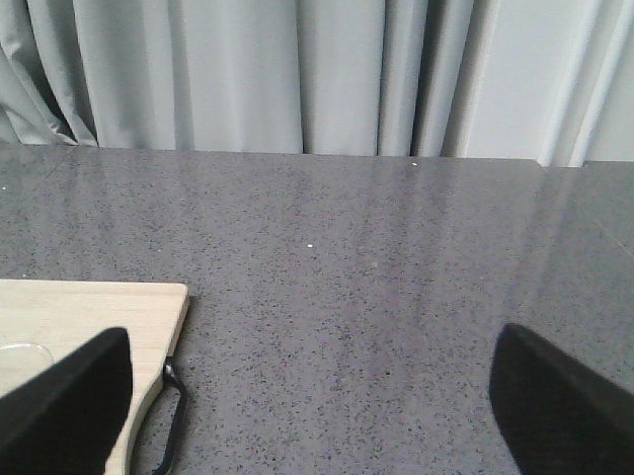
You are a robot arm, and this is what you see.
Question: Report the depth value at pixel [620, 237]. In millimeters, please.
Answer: I'd say 566 mm.

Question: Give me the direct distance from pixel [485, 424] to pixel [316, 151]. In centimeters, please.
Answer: Approximately 48.6 cm.

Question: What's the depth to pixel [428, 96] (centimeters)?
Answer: 69.8 cm from the camera.

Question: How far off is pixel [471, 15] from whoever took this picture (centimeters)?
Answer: I'd say 64.0 cm.

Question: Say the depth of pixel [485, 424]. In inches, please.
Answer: Looks like 13.6 in.

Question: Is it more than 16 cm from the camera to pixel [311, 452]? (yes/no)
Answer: Yes

